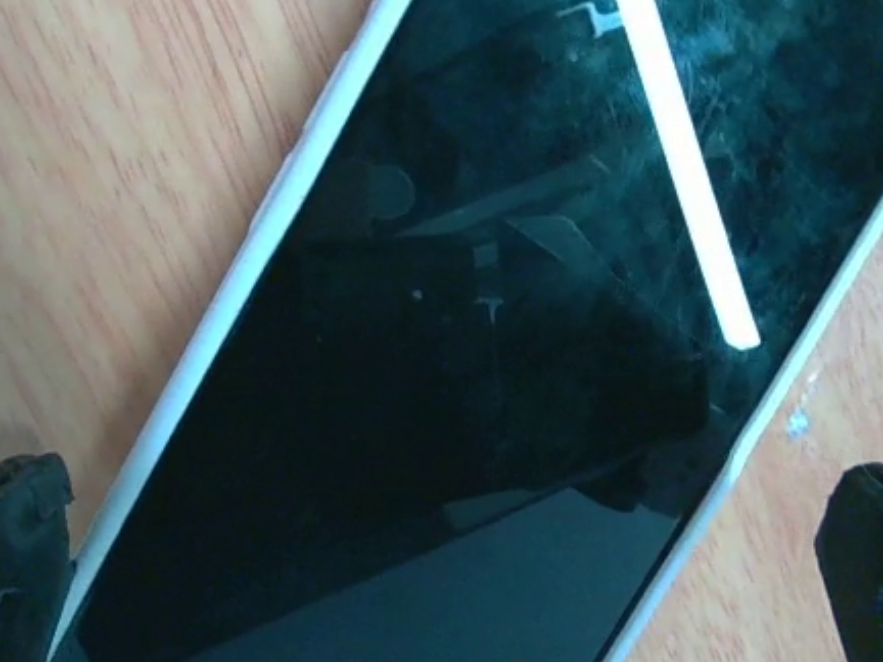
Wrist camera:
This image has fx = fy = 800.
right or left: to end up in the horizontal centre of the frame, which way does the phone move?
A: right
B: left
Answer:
B
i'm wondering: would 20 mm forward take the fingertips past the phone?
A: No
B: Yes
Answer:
A
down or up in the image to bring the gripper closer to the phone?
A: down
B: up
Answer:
B
